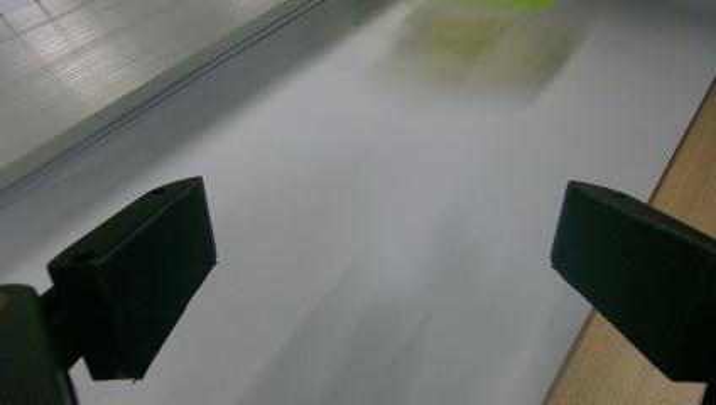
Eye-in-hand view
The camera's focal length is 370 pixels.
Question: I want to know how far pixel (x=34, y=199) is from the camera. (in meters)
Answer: 0.178m

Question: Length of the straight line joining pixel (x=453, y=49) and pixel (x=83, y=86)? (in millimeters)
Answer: 219mm

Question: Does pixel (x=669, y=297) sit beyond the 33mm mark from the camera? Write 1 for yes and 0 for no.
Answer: 1

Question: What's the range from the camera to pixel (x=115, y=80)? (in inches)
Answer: 8.1in

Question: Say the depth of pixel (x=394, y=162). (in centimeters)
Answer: 18.2cm

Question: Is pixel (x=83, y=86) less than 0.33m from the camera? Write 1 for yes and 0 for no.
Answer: 1

